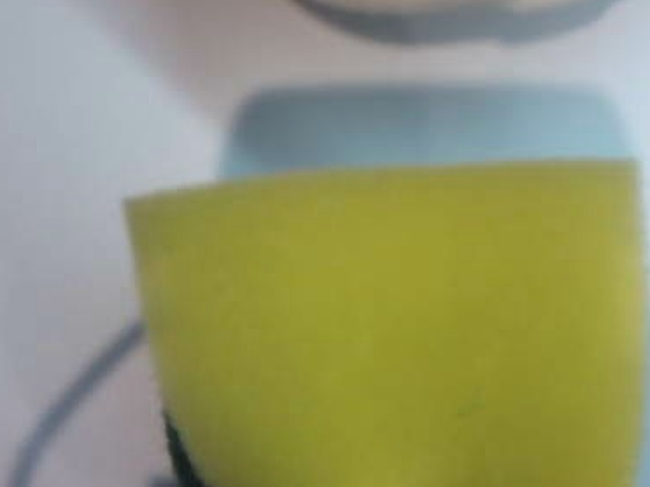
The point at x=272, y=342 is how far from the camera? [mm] 94 mm
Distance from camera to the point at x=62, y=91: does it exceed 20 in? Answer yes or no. no
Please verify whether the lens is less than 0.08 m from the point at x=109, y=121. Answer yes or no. no
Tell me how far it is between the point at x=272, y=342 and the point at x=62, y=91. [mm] 105 mm
